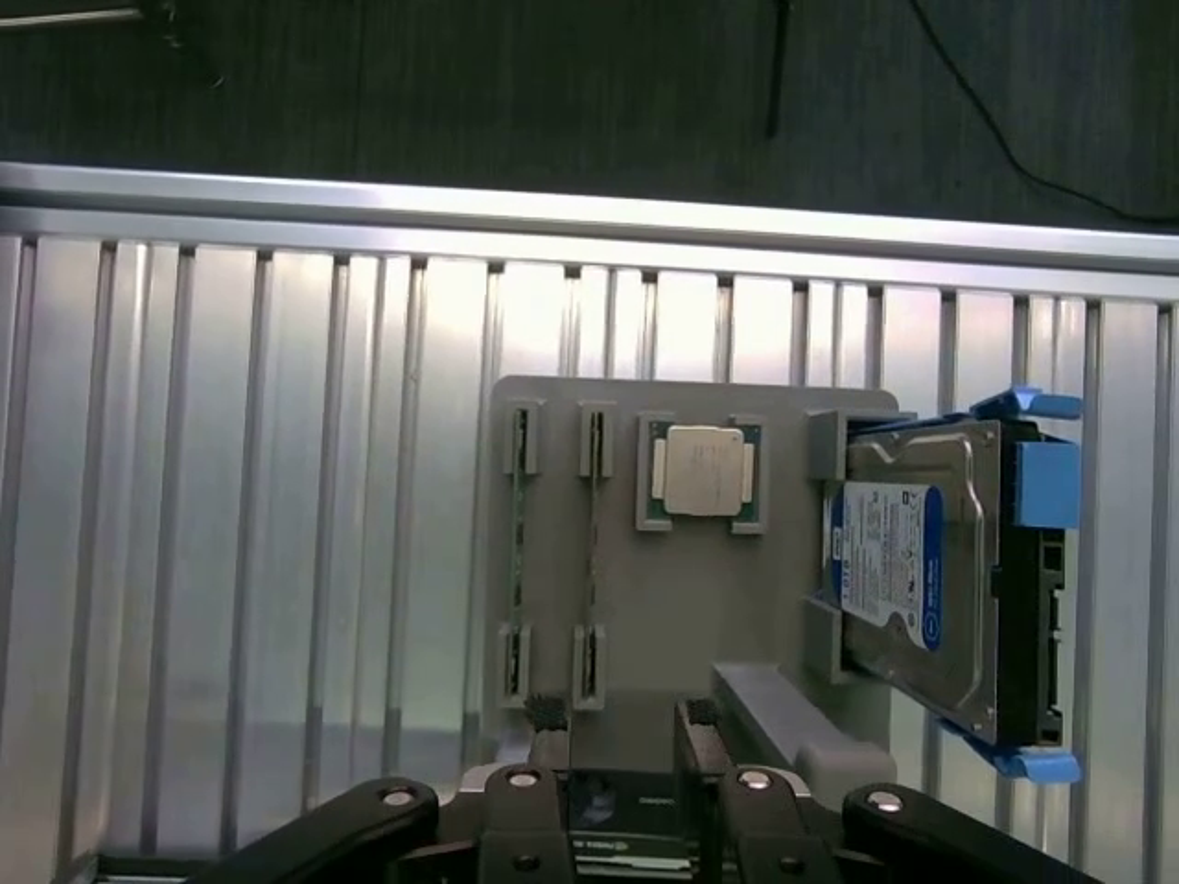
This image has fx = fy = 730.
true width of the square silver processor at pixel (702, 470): 44 mm
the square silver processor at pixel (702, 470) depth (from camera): 354 mm
